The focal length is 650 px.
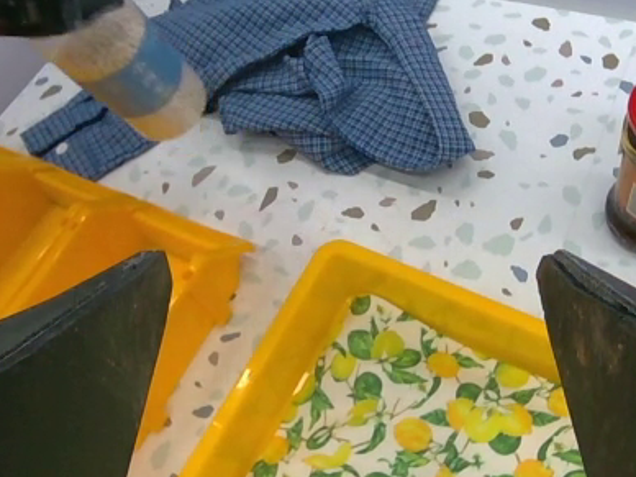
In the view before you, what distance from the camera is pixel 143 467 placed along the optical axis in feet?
1.559

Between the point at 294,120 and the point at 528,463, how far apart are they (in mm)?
318

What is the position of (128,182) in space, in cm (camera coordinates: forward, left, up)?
(61.4, 17.7, 5.3)

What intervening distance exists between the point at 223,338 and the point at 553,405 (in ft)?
0.805

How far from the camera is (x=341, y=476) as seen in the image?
1.347 feet

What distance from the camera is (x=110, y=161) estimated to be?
62.4cm

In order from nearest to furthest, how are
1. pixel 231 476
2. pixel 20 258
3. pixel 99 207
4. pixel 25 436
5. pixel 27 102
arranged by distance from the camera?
1. pixel 25 436
2. pixel 231 476
3. pixel 99 207
4. pixel 20 258
5. pixel 27 102

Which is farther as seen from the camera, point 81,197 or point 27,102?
point 27,102

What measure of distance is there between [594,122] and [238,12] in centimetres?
33.7

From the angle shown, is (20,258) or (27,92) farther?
(27,92)

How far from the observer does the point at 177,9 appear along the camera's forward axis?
2.118 feet

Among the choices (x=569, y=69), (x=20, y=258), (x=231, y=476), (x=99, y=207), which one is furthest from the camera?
(x=20, y=258)

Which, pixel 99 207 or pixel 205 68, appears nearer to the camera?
pixel 99 207

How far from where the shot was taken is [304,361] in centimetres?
46.0

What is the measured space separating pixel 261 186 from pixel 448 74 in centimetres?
20.1

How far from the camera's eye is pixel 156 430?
1.593 feet

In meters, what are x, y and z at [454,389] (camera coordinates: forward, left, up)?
(0.426, -0.090, -0.098)

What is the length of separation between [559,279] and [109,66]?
291 mm

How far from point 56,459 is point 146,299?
0.141 feet

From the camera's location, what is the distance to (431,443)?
41.2cm

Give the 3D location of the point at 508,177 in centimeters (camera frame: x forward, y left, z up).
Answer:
(51.6, -15.6, 4.9)

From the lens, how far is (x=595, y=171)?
49.9 centimetres

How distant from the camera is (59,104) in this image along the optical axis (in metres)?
0.695
